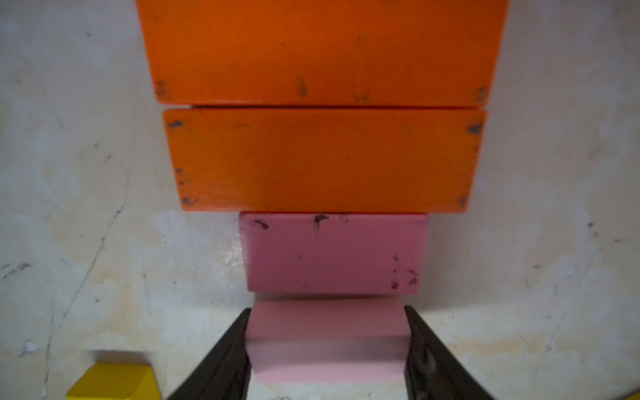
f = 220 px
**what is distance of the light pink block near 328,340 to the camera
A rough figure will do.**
Maybe 8 centimeters.

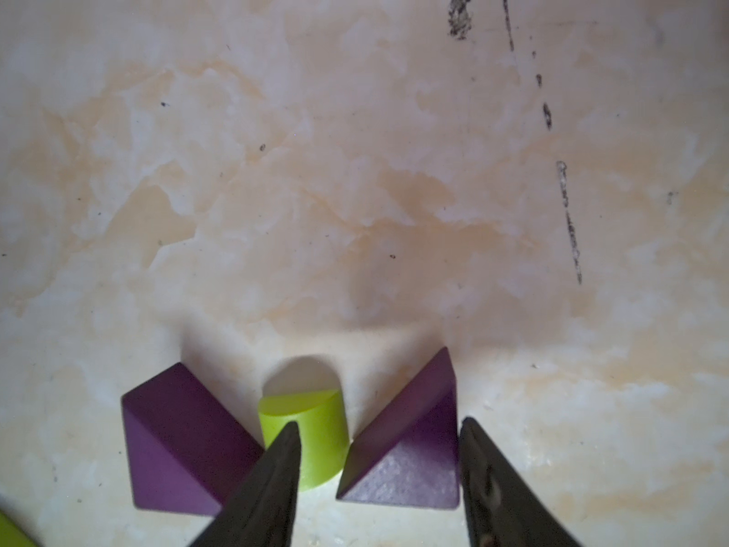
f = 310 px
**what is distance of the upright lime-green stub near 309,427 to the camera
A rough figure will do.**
Maybe 12 centimeters.

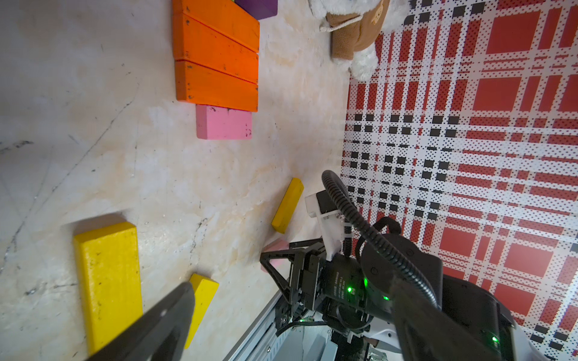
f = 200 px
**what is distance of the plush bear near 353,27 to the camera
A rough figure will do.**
Maybe 38 centimeters.

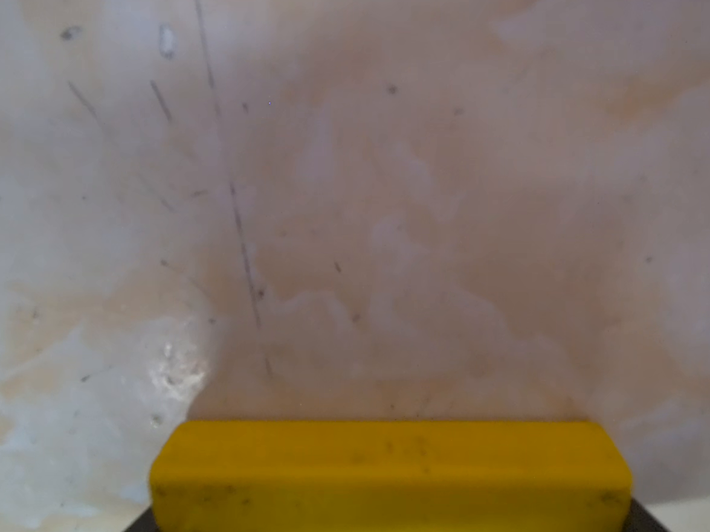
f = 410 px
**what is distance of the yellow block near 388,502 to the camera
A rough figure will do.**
Maybe 7 centimeters.

